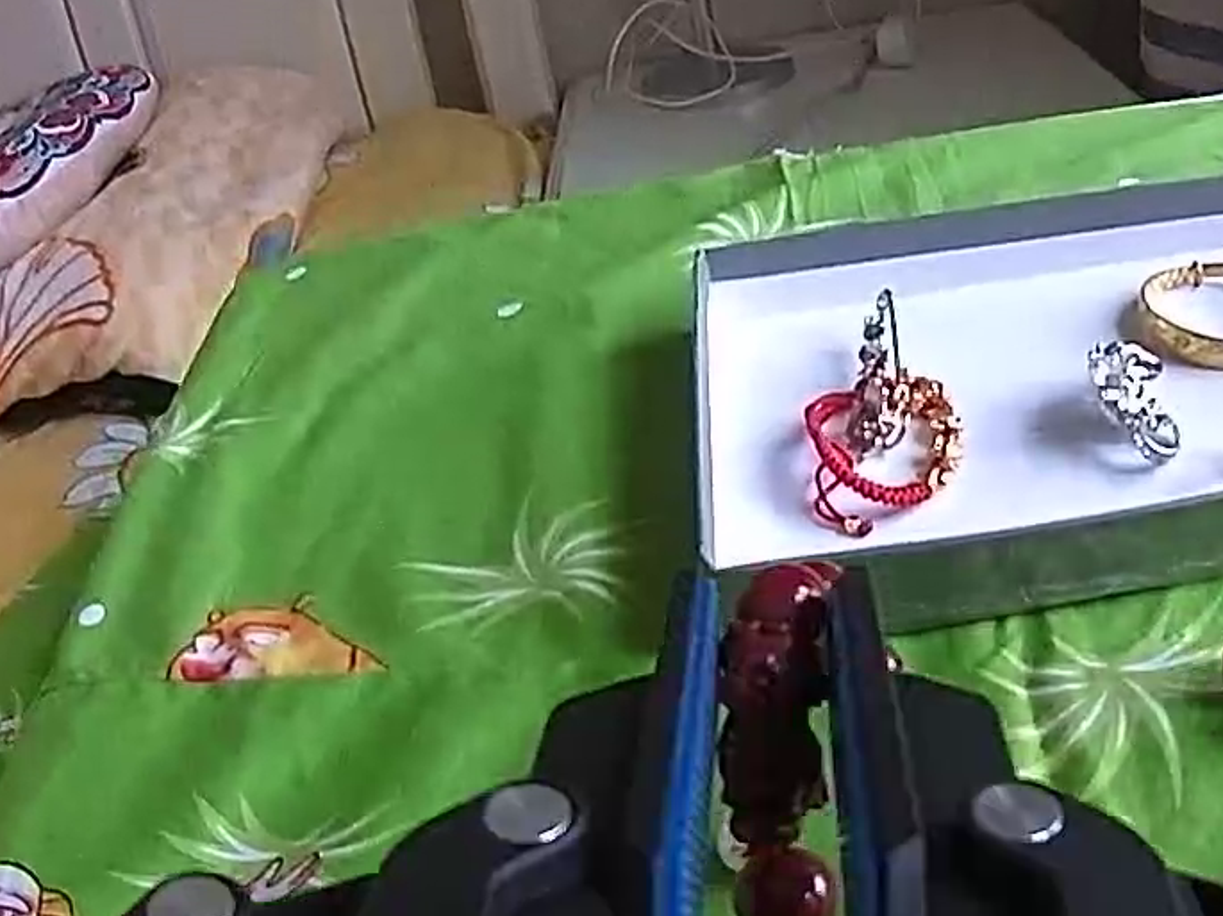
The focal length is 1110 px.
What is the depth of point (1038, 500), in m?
0.313
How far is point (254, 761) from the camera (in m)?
0.263
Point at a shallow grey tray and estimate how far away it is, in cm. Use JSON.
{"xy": [1041, 443], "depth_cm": 33.5}
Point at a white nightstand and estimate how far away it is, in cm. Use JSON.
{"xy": [991, 65], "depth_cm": 103.7}
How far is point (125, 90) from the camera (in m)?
0.915
